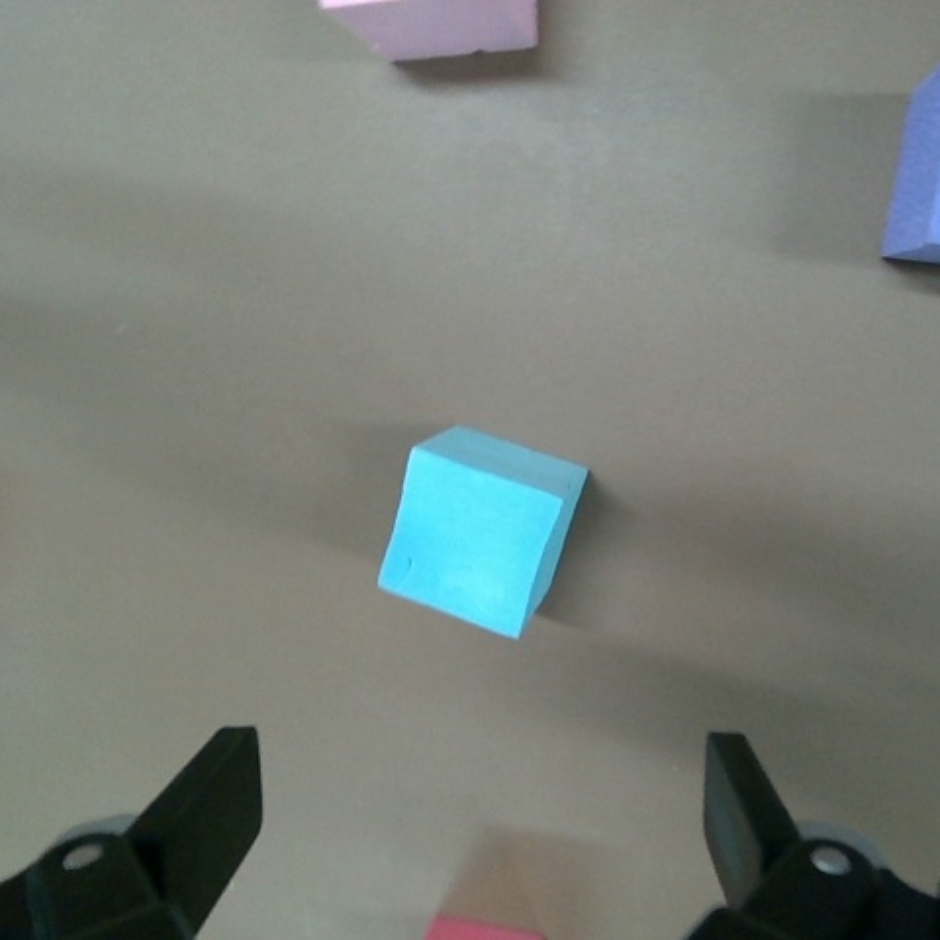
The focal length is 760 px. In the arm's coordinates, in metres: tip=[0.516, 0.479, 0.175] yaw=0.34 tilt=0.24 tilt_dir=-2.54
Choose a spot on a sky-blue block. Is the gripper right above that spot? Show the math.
Sky-blue block: at (488, 504)
Where the gripper would land: (604, 534)
Offset right in the picture ~ -0.035 m
Offset up in the picture ~ 0.026 m
Picture right, in the arm's axes = (cos(yaw), sin(yaw)) = (cos(0.34), sin(0.34)) = (0.943, 0.333)
Picture up, in the arm's axes = (-sin(yaw), cos(yaw)) = (-0.333, 0.943)
Move = offset right * picture right + offset up * picture up = -0.035 * (0.943, 0.333) + 0.026 * (-0.333, 0.943) = (-0.042, 0.013) m
New position = tip + move = (0.516, 0.479) + (-0.042, 0.013) = (0.474, 0.492) m
Length of the move = sqrt((-0.042)**2 + 0.013**2) = 0.044 m
Lined up (within 0.02 m)? 0.044 >= 0.02, so no
